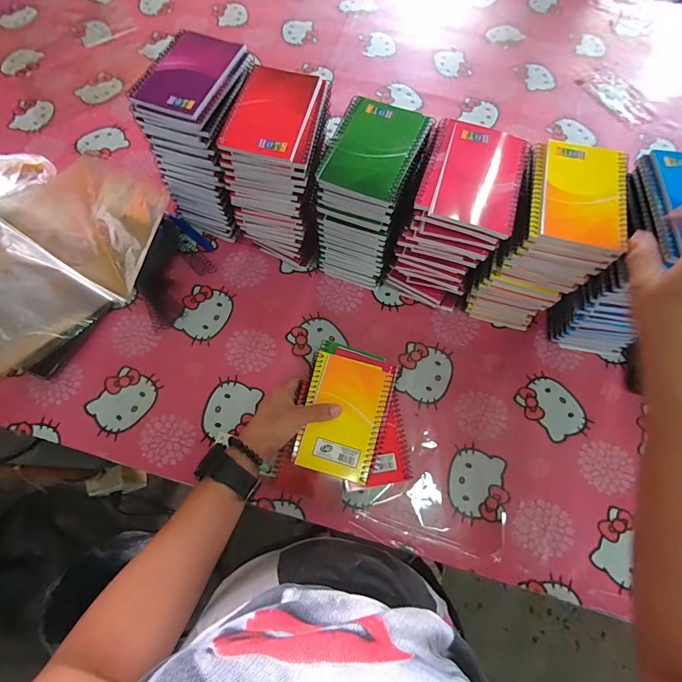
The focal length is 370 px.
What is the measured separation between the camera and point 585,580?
0.417 meters

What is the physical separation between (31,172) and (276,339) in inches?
19.05

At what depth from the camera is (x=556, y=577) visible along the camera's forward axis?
42.2 centimetres

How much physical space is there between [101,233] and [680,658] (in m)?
0.750

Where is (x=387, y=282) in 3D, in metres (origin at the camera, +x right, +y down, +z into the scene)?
(0.070, -0.086, 0.548)

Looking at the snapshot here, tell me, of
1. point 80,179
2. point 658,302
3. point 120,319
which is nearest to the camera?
point 658,302

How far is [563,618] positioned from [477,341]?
1108 mm

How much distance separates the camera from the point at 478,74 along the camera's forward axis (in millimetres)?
721

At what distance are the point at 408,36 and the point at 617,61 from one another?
0.425 m

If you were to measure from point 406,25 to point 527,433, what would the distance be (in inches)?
32.83

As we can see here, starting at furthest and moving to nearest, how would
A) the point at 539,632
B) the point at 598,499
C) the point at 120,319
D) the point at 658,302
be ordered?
1. the point at 539,632
2. the point at 120,319
3. the point at 598,499
4. the point at 658,302

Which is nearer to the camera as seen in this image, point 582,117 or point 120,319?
point 120,319

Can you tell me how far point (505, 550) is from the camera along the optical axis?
42.7cm

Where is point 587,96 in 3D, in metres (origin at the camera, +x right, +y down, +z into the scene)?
(0.469, -0.465, 0.703)

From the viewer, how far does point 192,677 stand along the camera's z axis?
0.183 m

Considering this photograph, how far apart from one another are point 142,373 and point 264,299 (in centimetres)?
19.0

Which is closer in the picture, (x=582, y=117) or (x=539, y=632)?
(x=582, y=117)

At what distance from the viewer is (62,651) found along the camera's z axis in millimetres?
289

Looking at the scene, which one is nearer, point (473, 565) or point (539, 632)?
point (473, 565)

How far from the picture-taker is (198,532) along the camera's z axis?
34.5 cm

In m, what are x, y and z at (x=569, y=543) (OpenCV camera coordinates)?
(0.268, 0.237, 0.432)

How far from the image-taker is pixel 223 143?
389 millimetres

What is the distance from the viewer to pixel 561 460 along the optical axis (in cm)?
46.6
